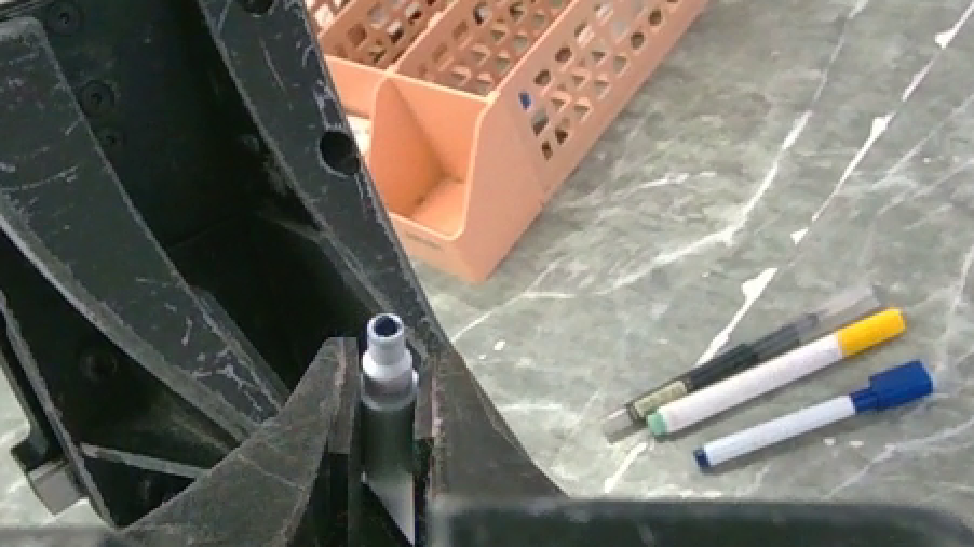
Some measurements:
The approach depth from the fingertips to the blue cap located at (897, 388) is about 13.3 centimetres.
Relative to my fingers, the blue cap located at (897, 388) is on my right.
